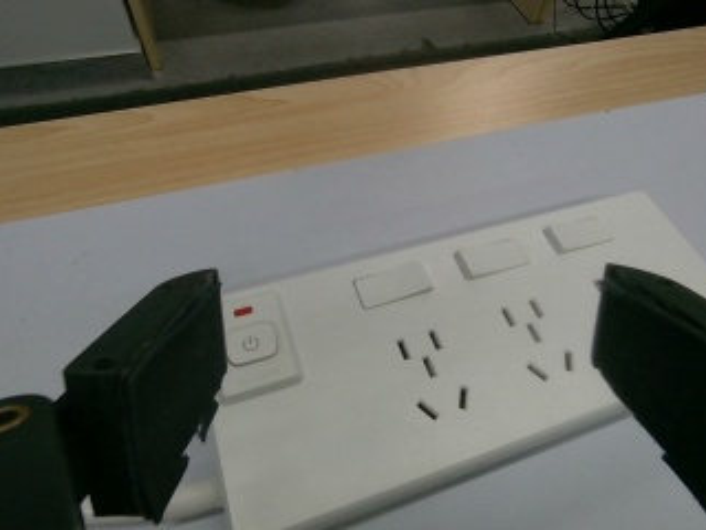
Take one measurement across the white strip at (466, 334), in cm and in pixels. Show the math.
Physical size ≈ 8.8 cm
Edges: (440, 239), (501, 459)
Size in the image = √((501 − 440)² + (459 − 239)²) = 228 px
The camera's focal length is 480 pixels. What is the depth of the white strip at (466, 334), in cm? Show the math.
Depth = focal length × physical size ÷ size in the image = 480 × 8.8 ÷ 228 = 18.5 cm
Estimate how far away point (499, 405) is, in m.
0.167
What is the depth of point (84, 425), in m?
0.064
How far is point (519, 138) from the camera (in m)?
0.283
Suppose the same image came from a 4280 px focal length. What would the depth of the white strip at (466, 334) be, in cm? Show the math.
Depth = focal length × physical size ÷ size in the image = 4280 × 8.8 ÷ 228 = 165.2 cm
